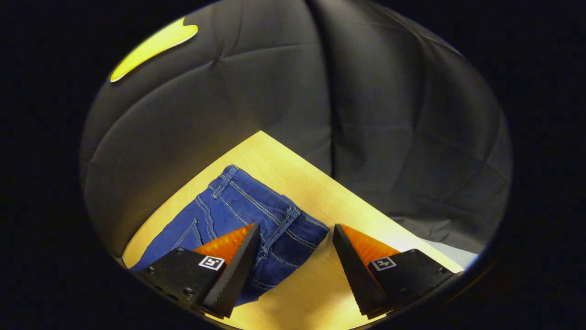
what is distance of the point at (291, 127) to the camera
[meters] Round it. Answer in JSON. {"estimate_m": 0.35}
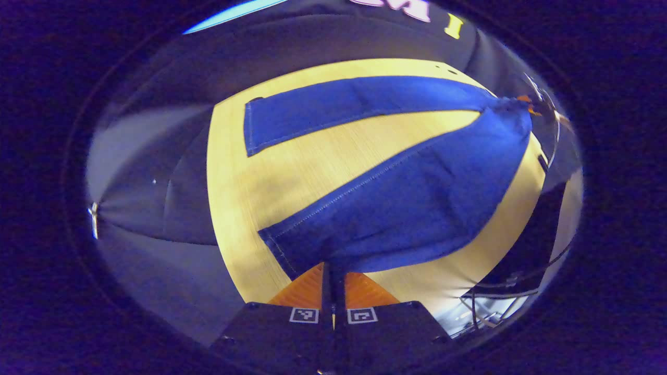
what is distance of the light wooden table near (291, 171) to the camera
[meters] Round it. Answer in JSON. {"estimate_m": 0.25}
